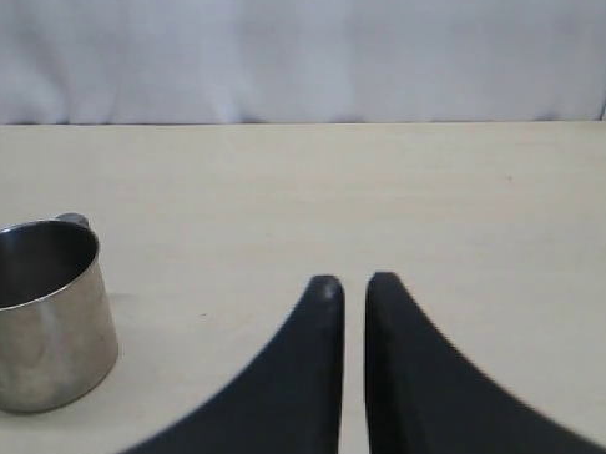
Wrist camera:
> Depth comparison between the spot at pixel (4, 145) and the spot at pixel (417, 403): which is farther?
the spot at pixel (4, 145)
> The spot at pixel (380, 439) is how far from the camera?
about 3.7 inches
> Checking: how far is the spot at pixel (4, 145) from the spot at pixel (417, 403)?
about 27.4 inches
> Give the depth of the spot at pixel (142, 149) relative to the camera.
about 25.9 inches
